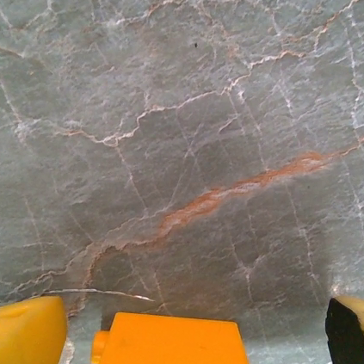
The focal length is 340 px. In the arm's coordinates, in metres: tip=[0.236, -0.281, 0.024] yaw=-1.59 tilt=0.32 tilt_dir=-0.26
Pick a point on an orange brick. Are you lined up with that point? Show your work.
Orange brick: at (166, 355)
Going straight down, the gripper lands at: (187, 295)
Gap right in the picture ≈ -0.007 m
Gap up in the picture ≈ -0.005 m
Picture right, in the arm's axes = (cos(yaw), sin(yaw)) = (cos(-1.59), sin(-1.59)) = (-0.019, -1.000)
Picture up, in the arm's axes = (-sin(yaw), cos(yaw)) = (1.000, -0.019)
Move = gap right * picture right + gap up * picture up = -0.007 * (-0.019, -1.000) + (-0.005) * (1.000, -0.019) = (-0.005, 0.007) m
Target = tip + move = (0.236, -0.281) + (-0.005, 0.007) = (0.231, -0.274) m
Length of the move = sqrt((-0.005)^2 + 0.007^2) = 0.009 m
Lined up (within 0.02 m)? 0.009 < 0.02, so yes
